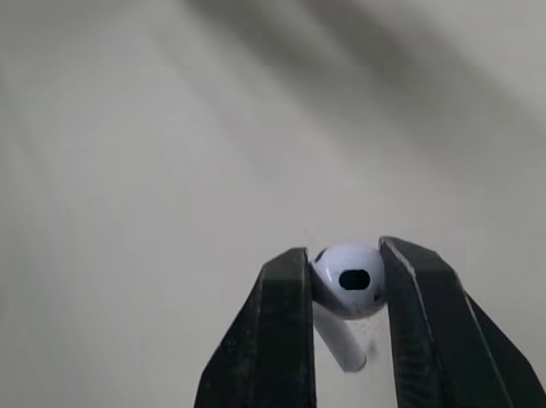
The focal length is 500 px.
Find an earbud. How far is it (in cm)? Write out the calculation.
Location: (349, 271)
Edges: (347, 244), (350, 319)
Size in the image = √((350 - 347)² + (319 - 244)²) = 75 px
Physical size ≈ 1.4 cm
Distance = focal length × physical size / size in the image = 500 × 1.4 / 75 = 9.3 cm
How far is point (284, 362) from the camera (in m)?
0.066
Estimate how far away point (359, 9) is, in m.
0.229
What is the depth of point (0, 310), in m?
0.202
